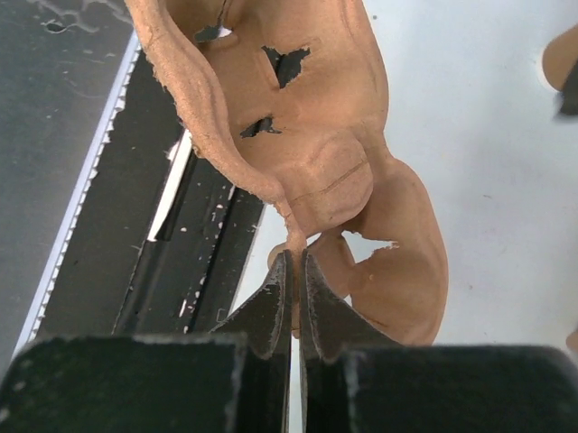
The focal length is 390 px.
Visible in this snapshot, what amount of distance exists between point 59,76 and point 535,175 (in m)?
0.507

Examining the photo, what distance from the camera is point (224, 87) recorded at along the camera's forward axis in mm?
176

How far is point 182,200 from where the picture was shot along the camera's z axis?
35.9 cm

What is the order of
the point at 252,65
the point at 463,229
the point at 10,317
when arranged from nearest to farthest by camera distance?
the point at 252,65 < the point at 10,317 < the point at 463,229

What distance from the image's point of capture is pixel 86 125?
338 mm

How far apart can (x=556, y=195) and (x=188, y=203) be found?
42.8 cm

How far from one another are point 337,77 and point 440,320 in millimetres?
138

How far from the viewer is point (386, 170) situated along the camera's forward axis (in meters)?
0.186

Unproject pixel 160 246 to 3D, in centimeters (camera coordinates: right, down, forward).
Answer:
(-11.5, 2.7, 35.3)

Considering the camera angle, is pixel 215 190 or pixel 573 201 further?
pixel 573 201

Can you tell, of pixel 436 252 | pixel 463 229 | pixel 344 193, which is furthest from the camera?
pixel 463 229

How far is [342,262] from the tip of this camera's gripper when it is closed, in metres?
0.073

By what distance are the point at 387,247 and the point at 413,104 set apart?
0.836 feet

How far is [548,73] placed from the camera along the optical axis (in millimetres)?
440

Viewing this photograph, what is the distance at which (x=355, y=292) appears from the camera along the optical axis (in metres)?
0.226

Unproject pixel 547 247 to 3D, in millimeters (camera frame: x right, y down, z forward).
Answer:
(310, 37, 455)

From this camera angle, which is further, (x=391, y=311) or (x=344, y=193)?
(x=391, y=311)

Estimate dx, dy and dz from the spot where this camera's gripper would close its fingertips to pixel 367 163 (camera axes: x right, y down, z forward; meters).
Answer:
(0.032, -0.040, 0.023)

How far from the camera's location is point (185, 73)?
0.121 metres

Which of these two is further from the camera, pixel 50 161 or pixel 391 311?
pixel 50 161

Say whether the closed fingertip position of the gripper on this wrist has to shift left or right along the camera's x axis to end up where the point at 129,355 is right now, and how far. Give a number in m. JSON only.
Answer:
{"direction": "left", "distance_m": 0.016}

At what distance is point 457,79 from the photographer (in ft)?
1.405

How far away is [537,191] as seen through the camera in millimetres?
452

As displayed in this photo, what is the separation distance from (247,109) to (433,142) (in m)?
0.300

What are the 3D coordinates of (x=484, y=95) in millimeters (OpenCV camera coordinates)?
(224, -139, 436)

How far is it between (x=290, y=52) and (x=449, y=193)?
0.989 feet

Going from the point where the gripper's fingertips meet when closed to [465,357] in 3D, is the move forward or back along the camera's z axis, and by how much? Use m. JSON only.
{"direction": "back", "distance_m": 0.118}
